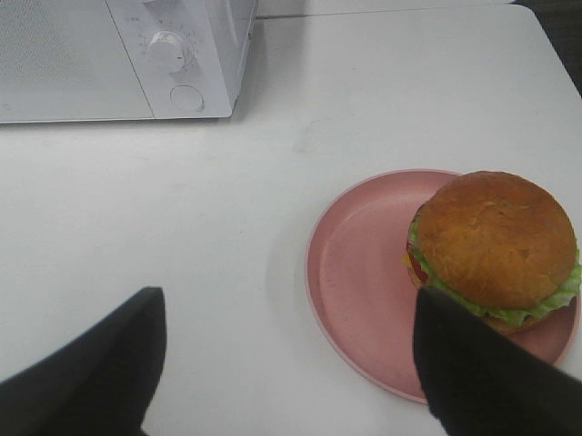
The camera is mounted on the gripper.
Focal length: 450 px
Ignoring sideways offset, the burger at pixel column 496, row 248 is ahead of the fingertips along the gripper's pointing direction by 15.8 cm.
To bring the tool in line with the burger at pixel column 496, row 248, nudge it right.
